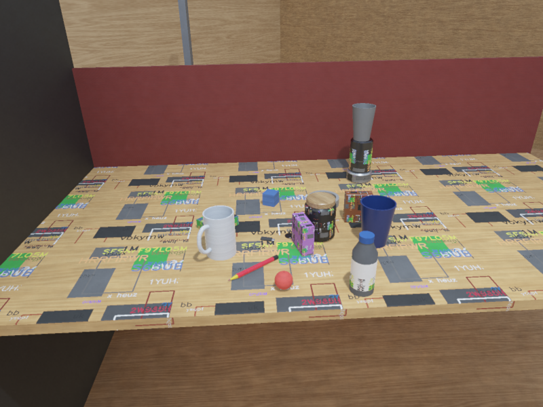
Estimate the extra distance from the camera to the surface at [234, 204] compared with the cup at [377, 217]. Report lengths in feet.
Looks like 0.9 ft.

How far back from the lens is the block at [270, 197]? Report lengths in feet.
Depth: 4.0 ft.

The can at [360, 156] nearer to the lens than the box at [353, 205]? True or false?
false

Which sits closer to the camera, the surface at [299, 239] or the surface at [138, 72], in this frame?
The surface at [299, 239] sits closer.

